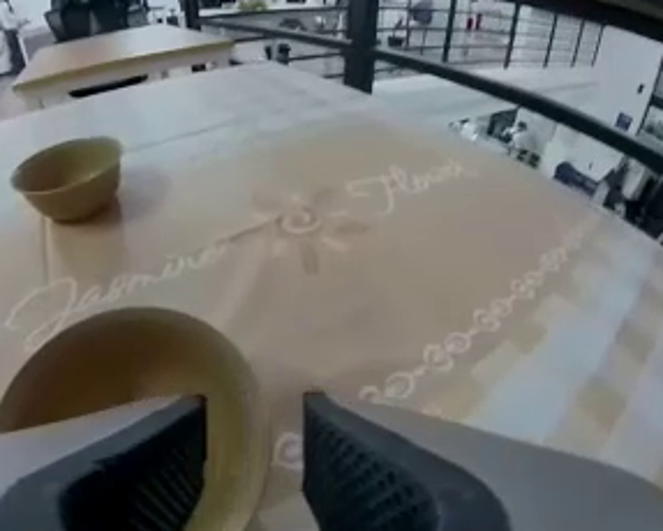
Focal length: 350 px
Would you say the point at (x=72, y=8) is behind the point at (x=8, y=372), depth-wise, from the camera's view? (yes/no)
Yes.

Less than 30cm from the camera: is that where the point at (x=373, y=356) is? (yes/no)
Yes.

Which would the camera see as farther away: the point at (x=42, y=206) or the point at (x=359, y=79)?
The point at (x=359, y=79).

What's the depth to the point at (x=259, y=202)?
32.3cm.

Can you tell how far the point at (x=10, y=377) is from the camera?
16.2cm.

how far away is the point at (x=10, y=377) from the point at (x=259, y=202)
25.0cm.

